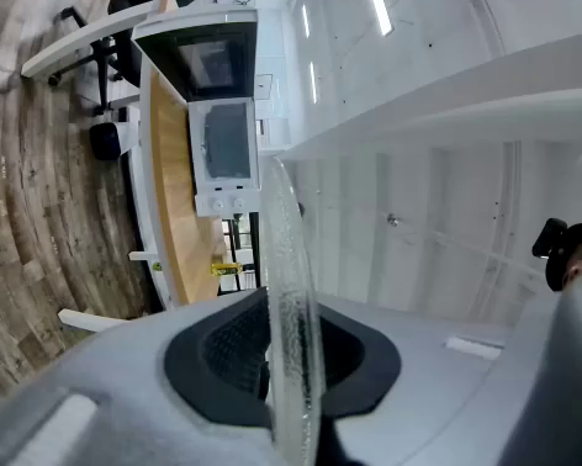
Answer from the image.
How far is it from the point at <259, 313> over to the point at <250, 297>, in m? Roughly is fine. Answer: ~0.01 m.
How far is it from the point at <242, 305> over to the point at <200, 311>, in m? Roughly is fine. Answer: ~0.02 m.
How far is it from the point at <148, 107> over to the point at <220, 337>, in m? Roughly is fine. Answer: ~0.57 m.
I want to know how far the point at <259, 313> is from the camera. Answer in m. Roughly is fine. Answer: ~0.09 m.
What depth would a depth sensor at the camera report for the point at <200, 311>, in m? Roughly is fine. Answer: ~0.08 m.
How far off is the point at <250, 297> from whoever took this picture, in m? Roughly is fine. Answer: ~0.10 m.
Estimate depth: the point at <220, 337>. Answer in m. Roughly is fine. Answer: ~0.07 m.
